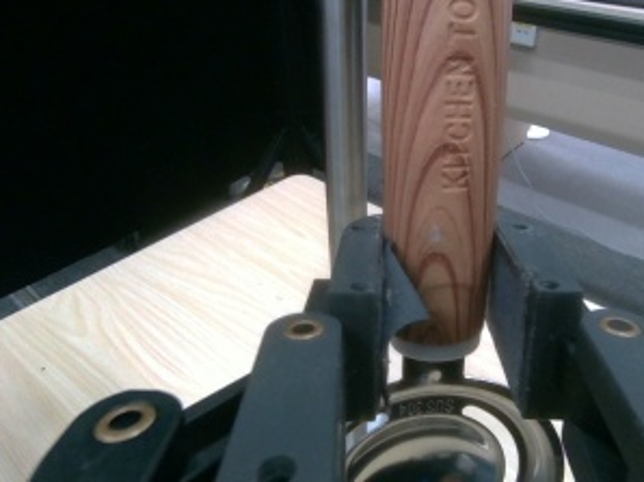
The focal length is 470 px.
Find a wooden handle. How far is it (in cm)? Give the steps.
Position in the image: (444, 148)
Edges: (383, 154), (500, 154)
Apparent size = 500 − 383 = 117 px
Real size ≈ 2.2 cm
Depth = focal length × real size / apparent size = 470 × 2.2 / 117 = 8.8 cm
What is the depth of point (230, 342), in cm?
44.6
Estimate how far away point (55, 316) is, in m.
0.46
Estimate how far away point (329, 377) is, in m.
0.06
